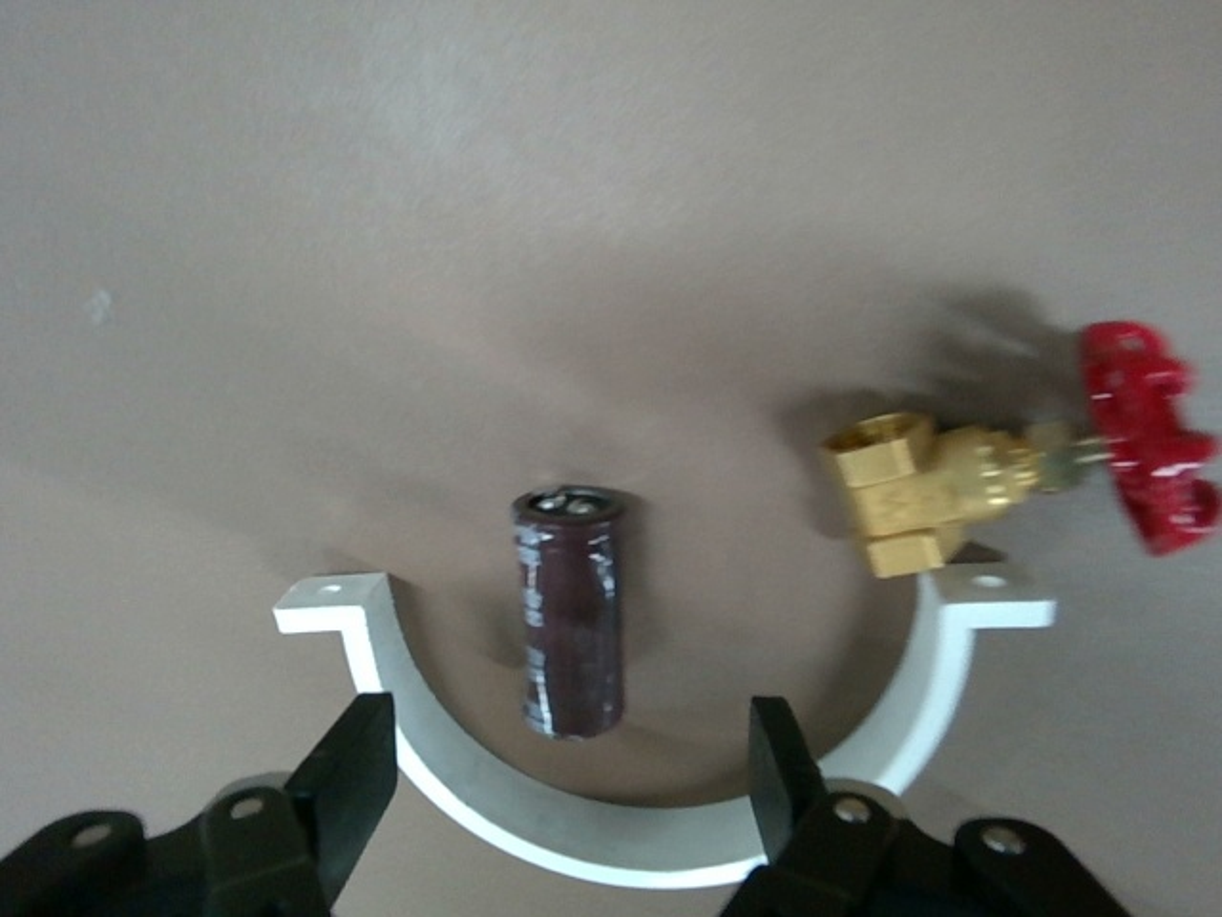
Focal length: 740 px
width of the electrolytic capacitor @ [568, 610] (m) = 0.025
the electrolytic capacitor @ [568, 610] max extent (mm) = 66
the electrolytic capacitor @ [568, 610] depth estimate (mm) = 185
